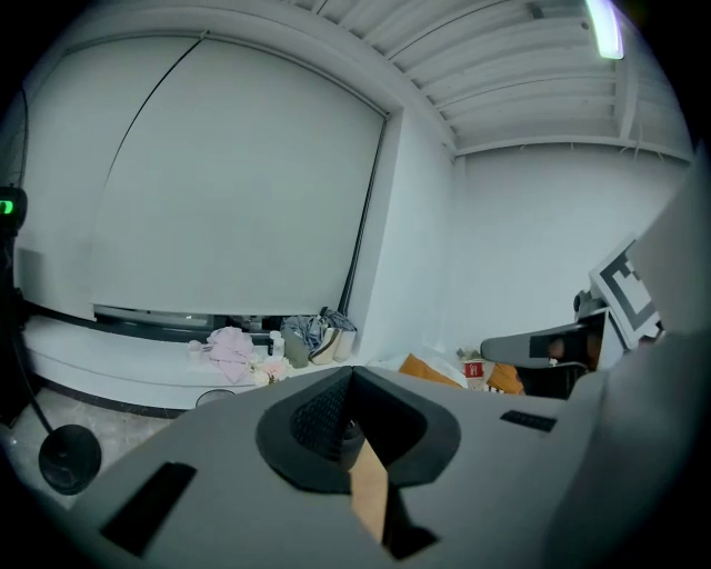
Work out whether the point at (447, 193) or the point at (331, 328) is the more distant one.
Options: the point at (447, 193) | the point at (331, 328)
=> the point at (447, 193)
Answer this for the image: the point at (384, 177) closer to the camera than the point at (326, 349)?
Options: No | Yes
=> No
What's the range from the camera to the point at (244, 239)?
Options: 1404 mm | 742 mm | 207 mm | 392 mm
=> 742 mm
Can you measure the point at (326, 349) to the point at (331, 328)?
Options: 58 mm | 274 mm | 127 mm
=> 127 mm
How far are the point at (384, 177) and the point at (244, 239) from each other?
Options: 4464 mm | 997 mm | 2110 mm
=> 997 mm
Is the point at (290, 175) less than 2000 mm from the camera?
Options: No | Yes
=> Yes
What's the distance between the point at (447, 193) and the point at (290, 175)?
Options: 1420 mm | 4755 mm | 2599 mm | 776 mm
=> 1420 mm
